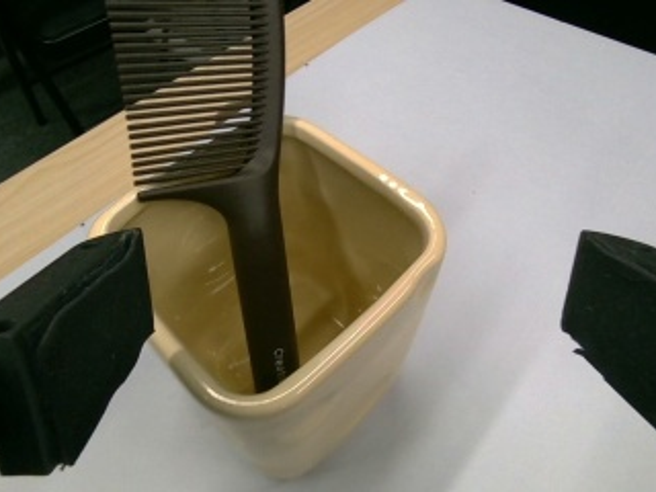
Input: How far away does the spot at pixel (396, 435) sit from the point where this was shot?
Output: 19.6 cm
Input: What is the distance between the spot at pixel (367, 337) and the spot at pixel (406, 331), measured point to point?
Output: 3.6 cm
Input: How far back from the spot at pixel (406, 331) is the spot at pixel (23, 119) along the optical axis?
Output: 115.6 cm
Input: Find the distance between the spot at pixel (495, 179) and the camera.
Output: 28.2 cm
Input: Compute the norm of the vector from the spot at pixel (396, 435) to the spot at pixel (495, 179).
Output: 17.0 cm
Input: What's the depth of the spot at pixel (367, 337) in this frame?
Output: 10.8 cm
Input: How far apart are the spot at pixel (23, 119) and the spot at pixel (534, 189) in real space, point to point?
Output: 148.4 cm
